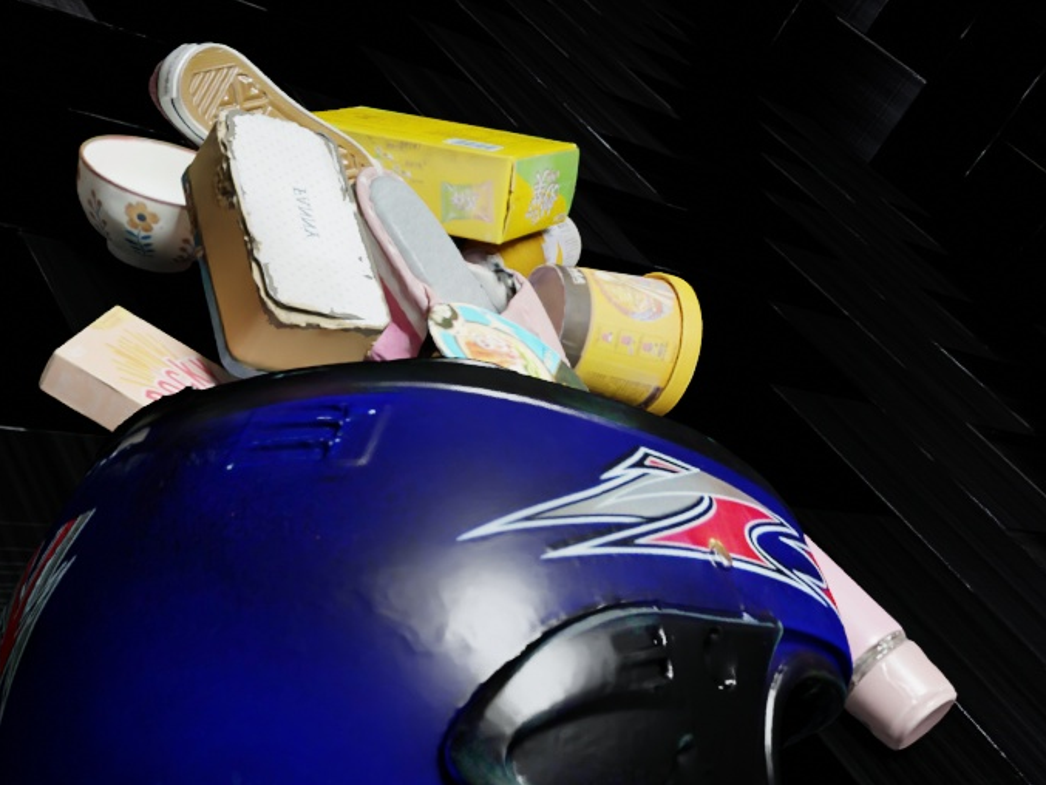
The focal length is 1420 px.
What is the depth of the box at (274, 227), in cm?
83.4
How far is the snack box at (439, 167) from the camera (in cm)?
115.6
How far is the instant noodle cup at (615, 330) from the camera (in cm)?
110.8
